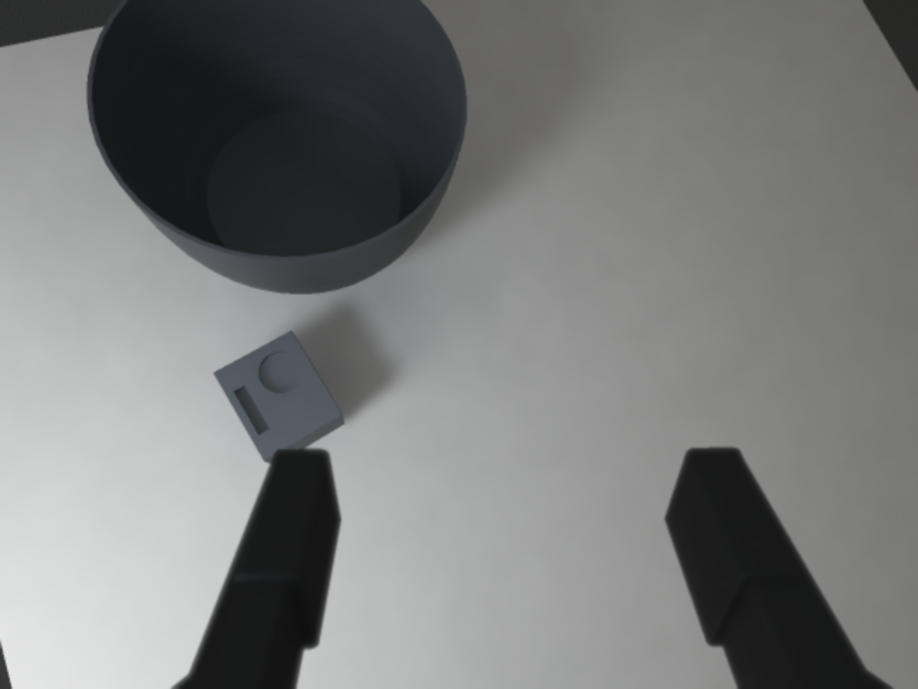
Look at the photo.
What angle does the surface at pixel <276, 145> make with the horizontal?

0°

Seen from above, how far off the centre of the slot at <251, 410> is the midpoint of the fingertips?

12.3 cm

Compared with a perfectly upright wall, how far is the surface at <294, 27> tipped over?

11°

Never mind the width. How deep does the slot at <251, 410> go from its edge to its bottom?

0.6 cm

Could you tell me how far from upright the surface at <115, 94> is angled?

2°

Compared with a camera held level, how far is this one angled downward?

73°

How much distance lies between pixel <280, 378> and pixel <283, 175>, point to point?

20.3 cm

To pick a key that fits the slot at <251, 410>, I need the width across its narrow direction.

0.8 cm

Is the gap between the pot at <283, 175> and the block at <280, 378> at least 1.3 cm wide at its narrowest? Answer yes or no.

yes

